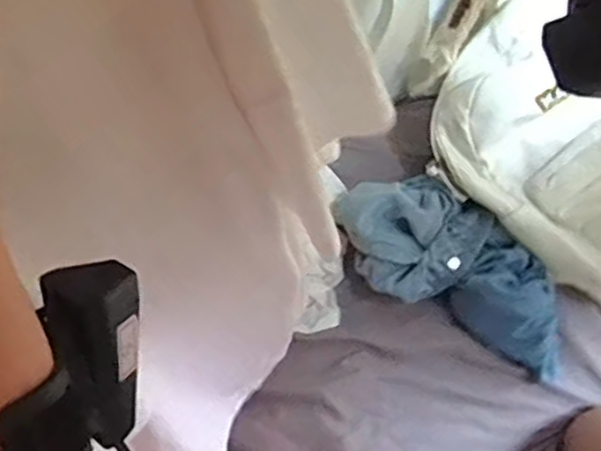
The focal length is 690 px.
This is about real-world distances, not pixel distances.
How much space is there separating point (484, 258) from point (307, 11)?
61.4cm

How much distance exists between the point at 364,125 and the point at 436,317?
1.807ft

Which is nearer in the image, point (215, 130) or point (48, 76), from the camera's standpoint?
point (48, 76)

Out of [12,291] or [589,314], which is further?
[589,314]

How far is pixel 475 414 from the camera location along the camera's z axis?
35.35 inches

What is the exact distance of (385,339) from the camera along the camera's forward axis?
2.964ft

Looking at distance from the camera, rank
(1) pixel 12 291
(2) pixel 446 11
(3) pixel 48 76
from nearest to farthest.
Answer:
1. (1) pixel 12 291
2. (3) pixel 48 76
3. (2) pixel 446 11

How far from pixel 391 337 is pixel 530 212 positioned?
240 mm

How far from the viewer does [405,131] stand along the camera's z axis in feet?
3.45

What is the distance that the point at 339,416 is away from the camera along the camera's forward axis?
87.6 centimetres

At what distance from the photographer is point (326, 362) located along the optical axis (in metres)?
0.89

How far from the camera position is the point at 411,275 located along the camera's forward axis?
0.86m

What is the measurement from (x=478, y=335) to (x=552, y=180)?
8.75 inches

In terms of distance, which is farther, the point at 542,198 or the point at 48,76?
the point at 542,198

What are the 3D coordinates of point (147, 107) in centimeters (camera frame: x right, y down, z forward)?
(-7.1, -5.4, 32.2)

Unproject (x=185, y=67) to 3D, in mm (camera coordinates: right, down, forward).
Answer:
(-52, -72, 317)

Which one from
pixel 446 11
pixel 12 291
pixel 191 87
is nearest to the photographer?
pixel 12 291

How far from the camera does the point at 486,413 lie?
89.8 cm

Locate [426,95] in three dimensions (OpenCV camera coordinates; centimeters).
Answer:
(18.0, -18.6, 99.2)

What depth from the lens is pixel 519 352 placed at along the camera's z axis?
874 mm

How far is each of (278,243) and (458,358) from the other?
1.733ft

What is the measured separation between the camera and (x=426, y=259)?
86.9cm

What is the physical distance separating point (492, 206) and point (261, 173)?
1.873ft
